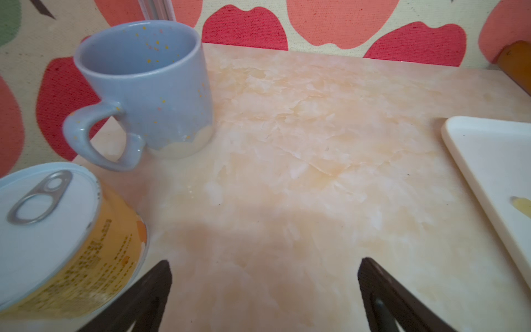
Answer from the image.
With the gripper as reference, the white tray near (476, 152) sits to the right.
